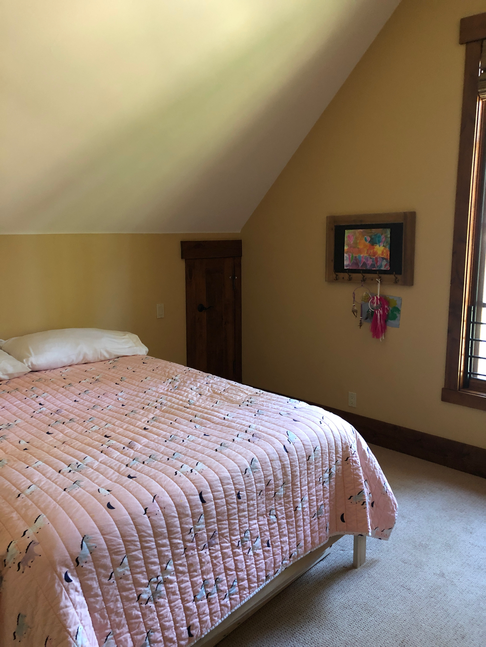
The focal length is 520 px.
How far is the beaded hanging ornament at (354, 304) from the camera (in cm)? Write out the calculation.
Edge pixels: (362, 281), (359, 328)
Actual size ≈ 31.7 cm
Apparent size = √((362 - 359)² + (328 - 281)²) = 47 px
Depth = focal length × actual size / apparent size = 520 × 31.7 / 47 = 350.7 cm
